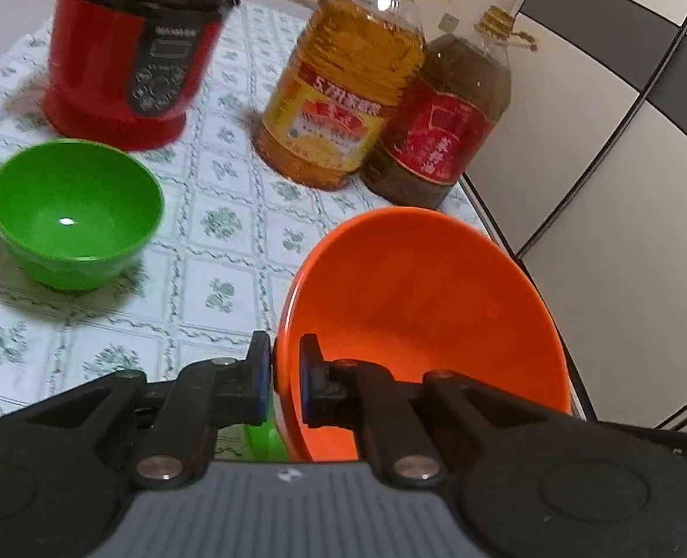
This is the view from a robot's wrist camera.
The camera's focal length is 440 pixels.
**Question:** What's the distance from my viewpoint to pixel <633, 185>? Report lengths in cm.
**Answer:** 121.5

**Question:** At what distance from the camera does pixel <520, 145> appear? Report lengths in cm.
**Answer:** 169.8

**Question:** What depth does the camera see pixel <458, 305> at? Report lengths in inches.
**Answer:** 8.6

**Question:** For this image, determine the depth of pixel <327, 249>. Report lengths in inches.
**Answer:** 6.5

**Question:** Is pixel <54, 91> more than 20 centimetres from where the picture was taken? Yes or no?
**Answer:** Yes.

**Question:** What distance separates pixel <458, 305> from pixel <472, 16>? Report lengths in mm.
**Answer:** 2072

